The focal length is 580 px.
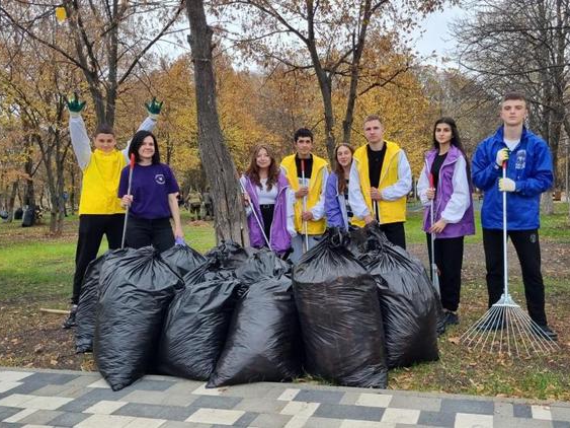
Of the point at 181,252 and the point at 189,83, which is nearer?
the point at 181,252

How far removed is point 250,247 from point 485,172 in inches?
82.4

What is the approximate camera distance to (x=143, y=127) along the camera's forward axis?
549 cm

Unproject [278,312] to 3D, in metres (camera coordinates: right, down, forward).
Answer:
(-0.04, 0.62, 3.67)

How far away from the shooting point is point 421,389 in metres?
3.39

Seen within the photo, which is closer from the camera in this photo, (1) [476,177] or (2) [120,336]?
(2) [120,336]

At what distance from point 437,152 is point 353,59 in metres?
7.36

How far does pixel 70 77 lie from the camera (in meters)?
19.2

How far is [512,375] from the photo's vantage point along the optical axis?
3.51 metres

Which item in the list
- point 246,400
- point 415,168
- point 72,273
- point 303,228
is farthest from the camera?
point 415,168

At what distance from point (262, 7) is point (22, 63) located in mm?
10486

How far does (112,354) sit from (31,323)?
7.57ft

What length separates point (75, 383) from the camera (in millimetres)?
3742

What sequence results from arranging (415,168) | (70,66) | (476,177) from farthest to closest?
1. (415,168)
2. (70,66)
3. (476,177)

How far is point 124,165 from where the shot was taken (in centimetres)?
537

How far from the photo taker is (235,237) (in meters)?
5.67

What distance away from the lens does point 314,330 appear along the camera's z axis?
3.57 m

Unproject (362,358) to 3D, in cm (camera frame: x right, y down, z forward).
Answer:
(47, 87, 347)

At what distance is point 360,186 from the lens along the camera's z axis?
193 inches

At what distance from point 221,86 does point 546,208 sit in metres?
14.9

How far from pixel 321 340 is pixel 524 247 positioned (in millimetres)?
1872

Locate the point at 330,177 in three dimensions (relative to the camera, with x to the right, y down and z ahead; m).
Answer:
(0.42, -0.33, 5.27)

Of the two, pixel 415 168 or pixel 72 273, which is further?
pixel 415 168
